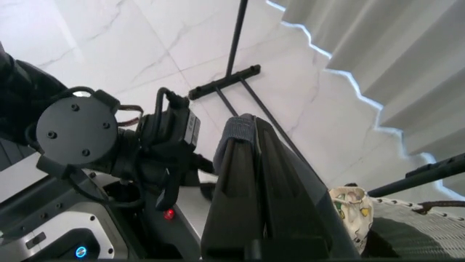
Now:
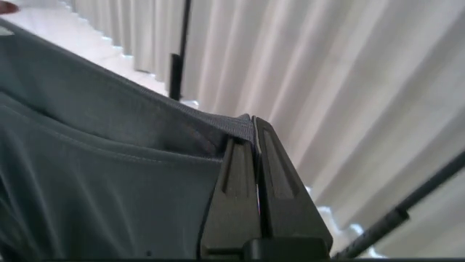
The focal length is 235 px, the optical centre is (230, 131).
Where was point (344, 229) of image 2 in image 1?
[412, 155]
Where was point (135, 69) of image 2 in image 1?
out of view
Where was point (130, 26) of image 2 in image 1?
out of view
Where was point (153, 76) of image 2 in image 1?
out of view
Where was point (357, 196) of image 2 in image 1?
[447, 121]
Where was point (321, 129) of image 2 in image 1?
[433, 29]
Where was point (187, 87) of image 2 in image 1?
out of view
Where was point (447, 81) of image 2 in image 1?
out of view
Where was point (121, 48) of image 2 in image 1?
out of view
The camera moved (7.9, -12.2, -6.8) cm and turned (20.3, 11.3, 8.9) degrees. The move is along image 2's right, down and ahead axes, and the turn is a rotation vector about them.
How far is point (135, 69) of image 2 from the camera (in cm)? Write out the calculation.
In image 1: out of view, so can't triangulate
Estimated depth ~ 204.4 cm
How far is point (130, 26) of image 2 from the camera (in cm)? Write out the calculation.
In image 1: out of view, so can't triangulate
Estimated depth ~ 197.2 cm
